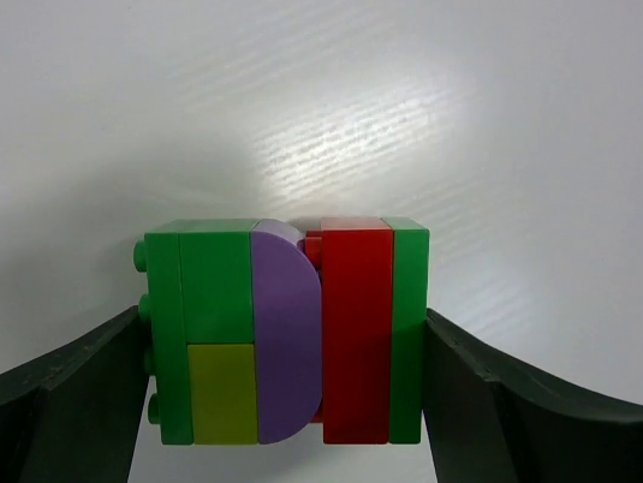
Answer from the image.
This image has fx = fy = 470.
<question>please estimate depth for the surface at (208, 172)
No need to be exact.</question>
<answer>Approximately 17 centimeters</answer>
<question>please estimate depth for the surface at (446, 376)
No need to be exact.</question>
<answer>Approximately 11 centimeters</answer>
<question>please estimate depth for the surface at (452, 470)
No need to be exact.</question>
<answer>Approximately 11 centimeters</answer>
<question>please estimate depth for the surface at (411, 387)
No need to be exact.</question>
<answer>Approximately 13 centimeters</answer>
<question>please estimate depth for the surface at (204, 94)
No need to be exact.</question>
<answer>Approximately 17 centimeters</answer>
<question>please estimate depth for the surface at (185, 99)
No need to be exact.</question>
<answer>Approximately 17 centimeters</answer>
